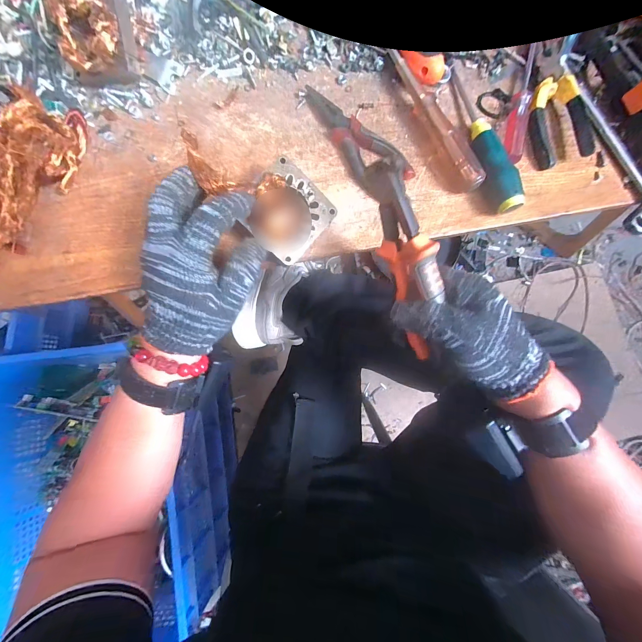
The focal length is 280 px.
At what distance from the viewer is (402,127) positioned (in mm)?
335

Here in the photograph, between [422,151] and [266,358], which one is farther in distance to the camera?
[266,358]

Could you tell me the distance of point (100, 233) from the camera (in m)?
0.314

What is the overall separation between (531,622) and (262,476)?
32.3cm

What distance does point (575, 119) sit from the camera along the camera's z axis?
0.321 meters

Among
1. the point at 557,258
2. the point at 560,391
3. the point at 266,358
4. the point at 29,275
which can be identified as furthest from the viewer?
the point at 557,258

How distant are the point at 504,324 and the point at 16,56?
1.923ft

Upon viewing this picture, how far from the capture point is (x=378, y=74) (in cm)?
34.0

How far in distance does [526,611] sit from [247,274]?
438 mm

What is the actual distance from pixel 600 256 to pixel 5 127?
1.633 meters

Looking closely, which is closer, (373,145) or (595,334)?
(373,145)

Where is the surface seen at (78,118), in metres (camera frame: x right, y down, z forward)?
(-0.270, -0.226, 0.318)

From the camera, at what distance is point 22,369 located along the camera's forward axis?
679 millimetres

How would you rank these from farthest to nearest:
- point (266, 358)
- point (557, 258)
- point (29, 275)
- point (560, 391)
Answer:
point (557, 258)
point (266, 358)
point (29, 275)
point (560, 391)

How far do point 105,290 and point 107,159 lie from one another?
15.3 cm

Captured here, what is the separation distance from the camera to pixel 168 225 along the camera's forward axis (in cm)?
22.8

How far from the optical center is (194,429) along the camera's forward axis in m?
0.701

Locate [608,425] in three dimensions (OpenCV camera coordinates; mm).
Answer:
(1072, 388, 1060)

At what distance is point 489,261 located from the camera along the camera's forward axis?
3.523ft

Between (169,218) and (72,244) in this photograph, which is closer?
(169,218)

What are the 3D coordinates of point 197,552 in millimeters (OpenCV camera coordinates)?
(-261, 488, 599)

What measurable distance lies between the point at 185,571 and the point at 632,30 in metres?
1.065

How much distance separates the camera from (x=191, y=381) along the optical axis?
0.276m
